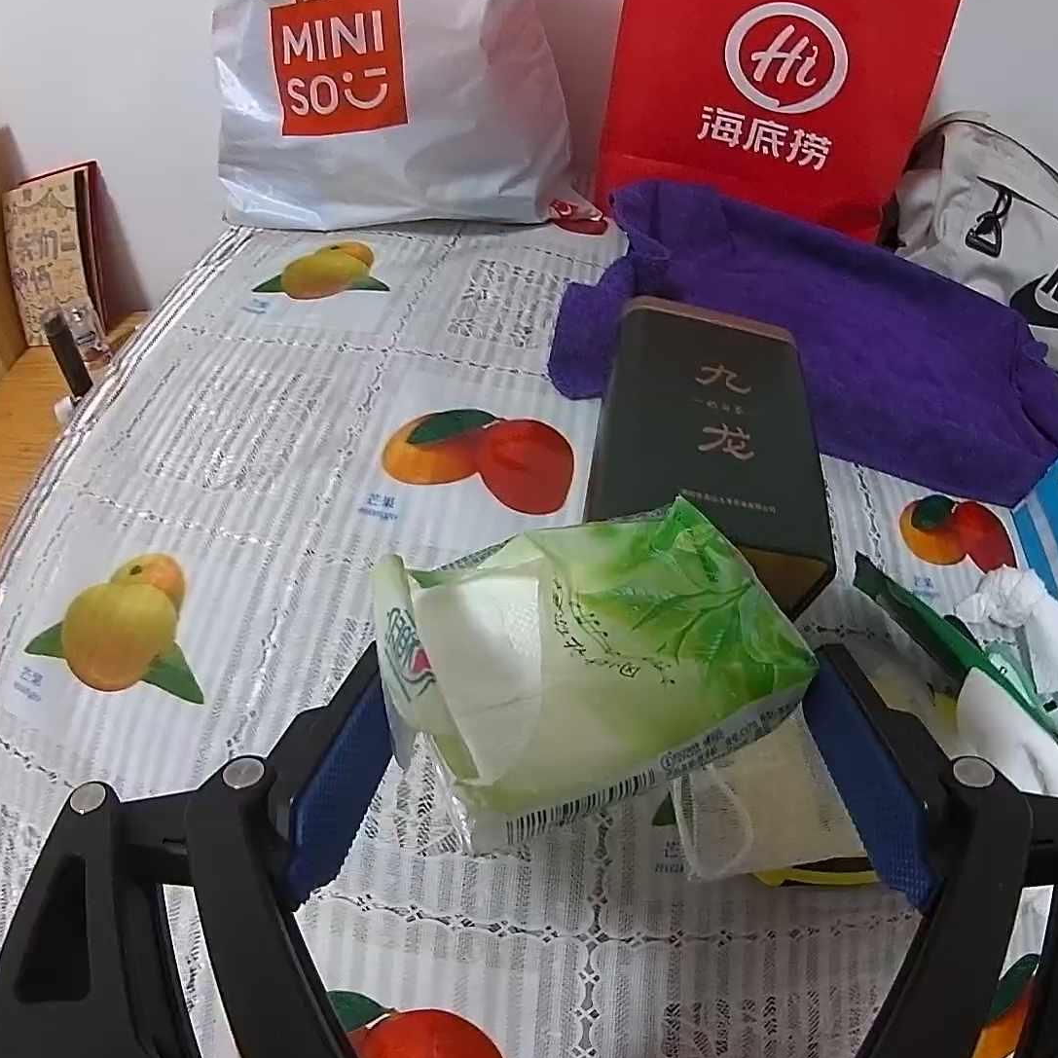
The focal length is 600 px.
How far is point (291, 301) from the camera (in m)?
0.30
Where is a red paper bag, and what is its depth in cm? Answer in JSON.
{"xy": [782, 37], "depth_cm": 30.1}
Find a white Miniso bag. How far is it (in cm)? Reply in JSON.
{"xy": [386, 77], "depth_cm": 25.6}
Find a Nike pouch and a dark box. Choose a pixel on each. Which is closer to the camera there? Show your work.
Nike pouch: at (987, 213), depth: about 38.2 cm
Dark box: at (706, 416), depth: about 20.2 cm
Compare the depths: 20.2 < 38.2
Closer: dark box
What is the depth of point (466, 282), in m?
0.34
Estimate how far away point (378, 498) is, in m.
0.23
